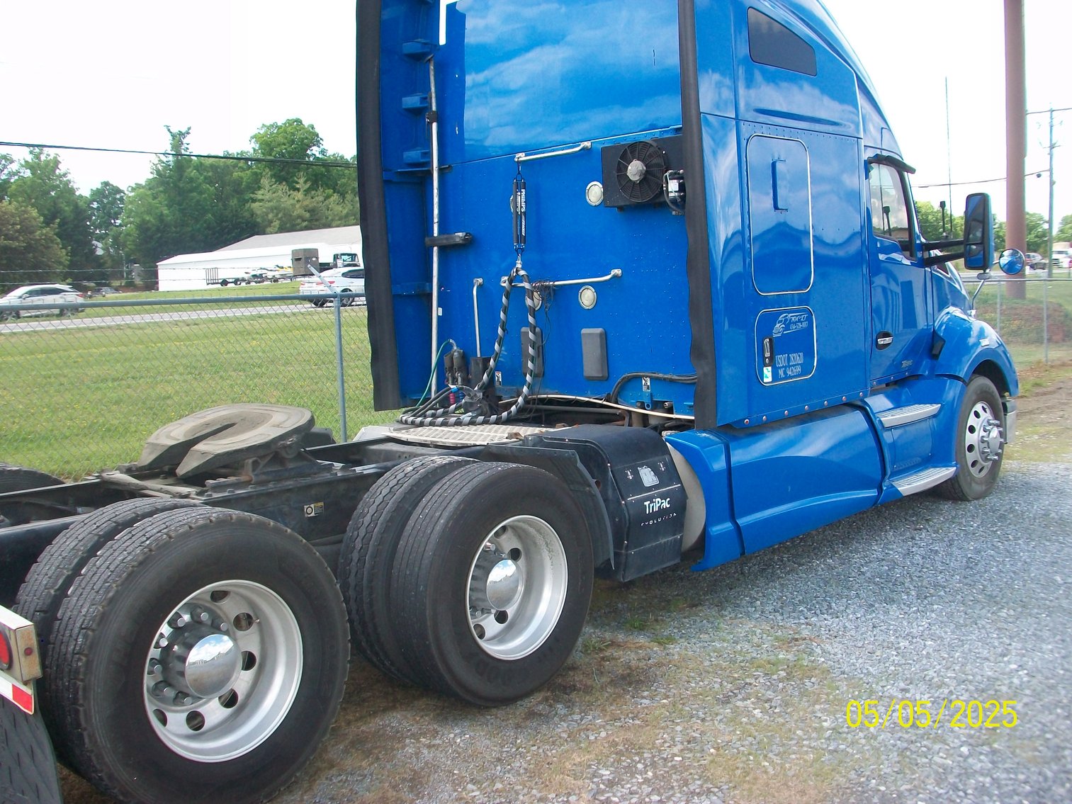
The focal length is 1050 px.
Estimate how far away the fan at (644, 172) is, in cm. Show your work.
Edge pixels: (641, 141), (641, 203)
Physical size: about 33.1 cm
Size in pixels = 203 - 141 = 62 px
Depth = focal length * physical size / size in pixels = 1050 * 33.1 / 62 = 560.6 cm
